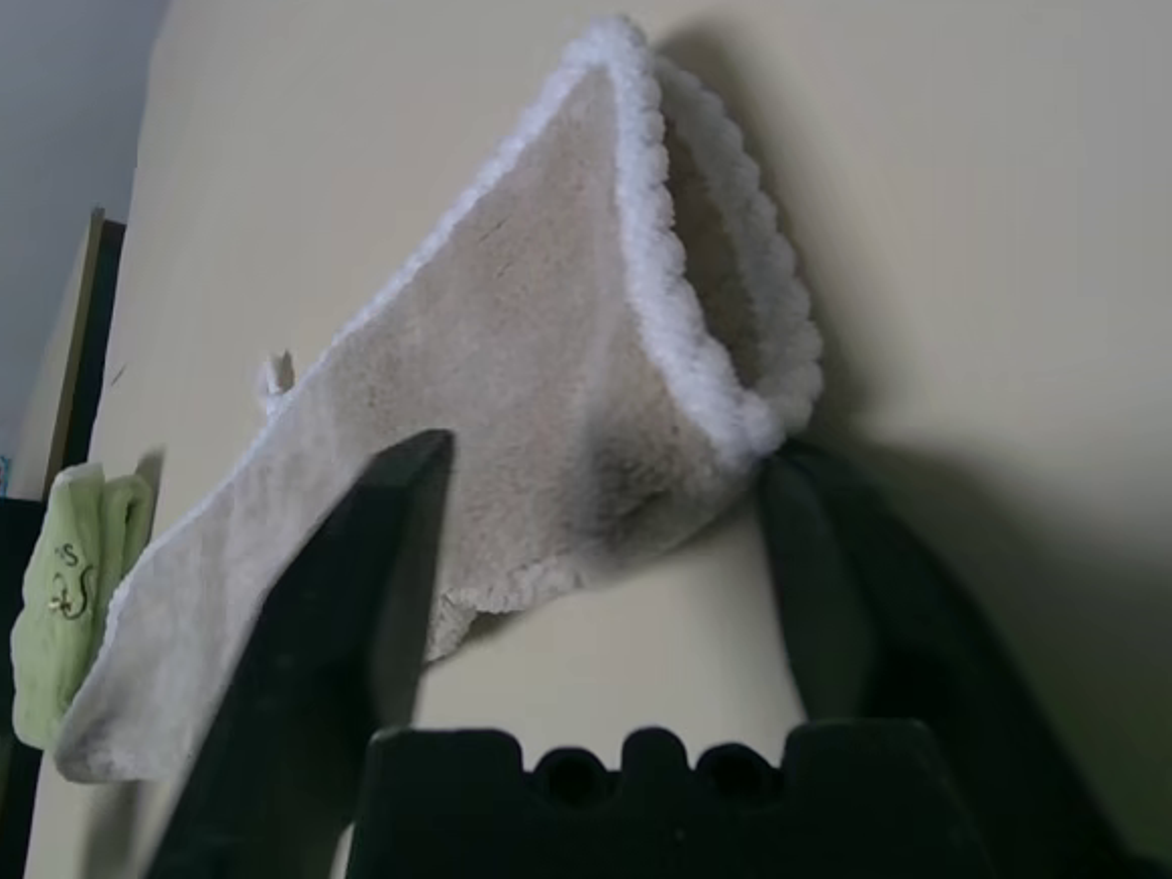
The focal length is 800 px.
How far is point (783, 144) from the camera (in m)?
0.14
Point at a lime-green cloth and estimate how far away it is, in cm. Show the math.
Location: (91, 540)
Edge pixels: (28, 742), (109, 482)
Span in pixels = sqrt((109 - 28)^2 + (742 - 482)^2) = 272 px
Physical span: about 17.9 cm
Depth = focal length * physical span / span in pixels = 800 * 17.9 / 272 = 52.6 cm
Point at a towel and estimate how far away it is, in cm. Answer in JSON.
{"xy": [599, 322], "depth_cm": 14.5}
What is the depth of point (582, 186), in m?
0.16
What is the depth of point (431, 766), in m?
0.06
